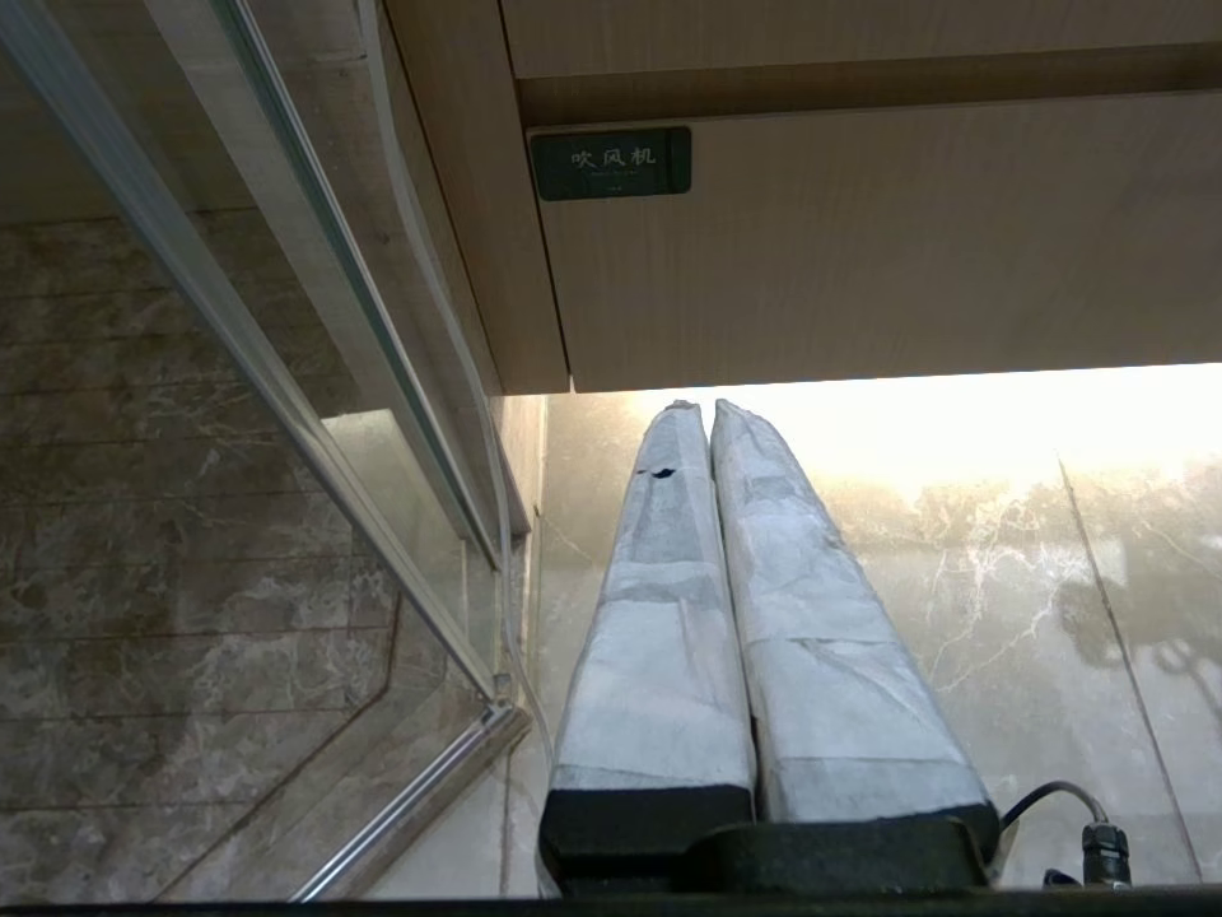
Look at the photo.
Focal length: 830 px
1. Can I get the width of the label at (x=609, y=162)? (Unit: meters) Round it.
0.04 m
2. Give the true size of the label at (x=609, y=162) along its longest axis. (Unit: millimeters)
90 mm
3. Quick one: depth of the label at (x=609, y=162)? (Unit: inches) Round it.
18 in
